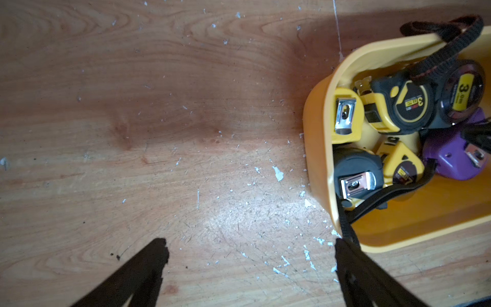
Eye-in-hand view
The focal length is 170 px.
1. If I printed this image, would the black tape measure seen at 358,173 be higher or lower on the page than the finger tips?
The black tape measure seen at 358,173 is higher in the image.
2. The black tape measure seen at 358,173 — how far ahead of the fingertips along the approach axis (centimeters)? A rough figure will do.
Close to 7 cm.
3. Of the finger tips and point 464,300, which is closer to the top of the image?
The finger tips are closer to the top edge than point 464,300.
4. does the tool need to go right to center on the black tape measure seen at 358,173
yes
